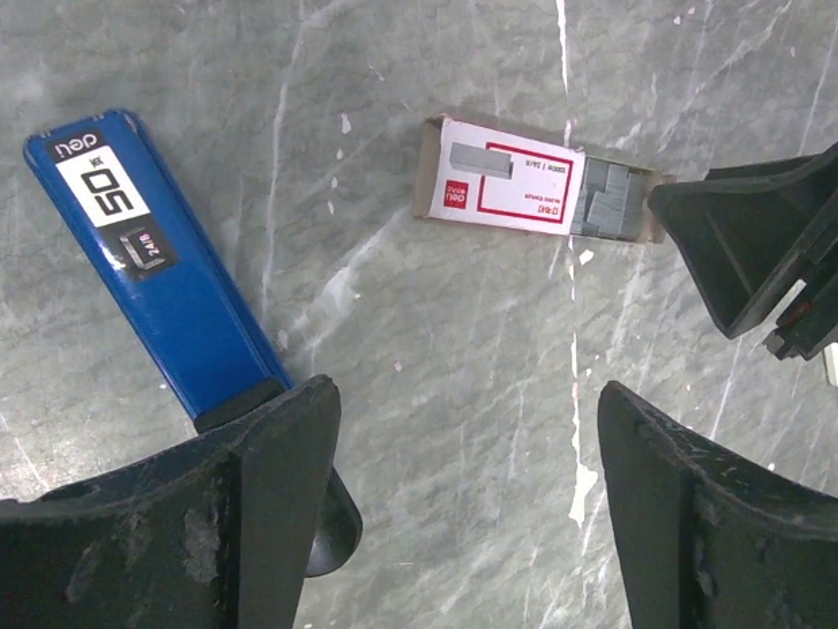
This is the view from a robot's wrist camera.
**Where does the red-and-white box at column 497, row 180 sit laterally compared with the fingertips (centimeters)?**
Right: 0.8 cm.

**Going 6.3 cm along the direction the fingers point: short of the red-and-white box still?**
Yes.

